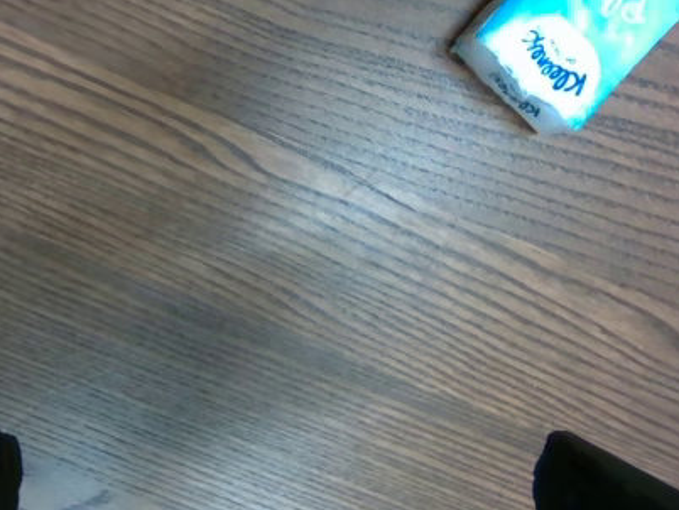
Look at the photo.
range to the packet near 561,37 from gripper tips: 17.6 cm
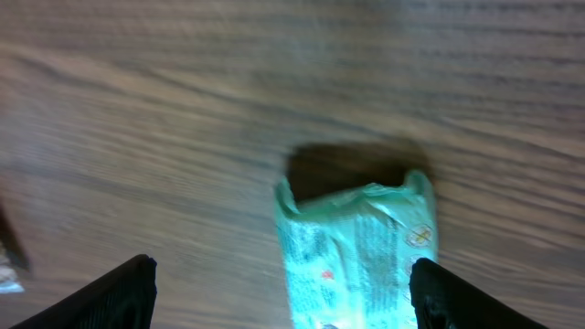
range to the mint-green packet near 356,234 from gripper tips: 4.6 cm
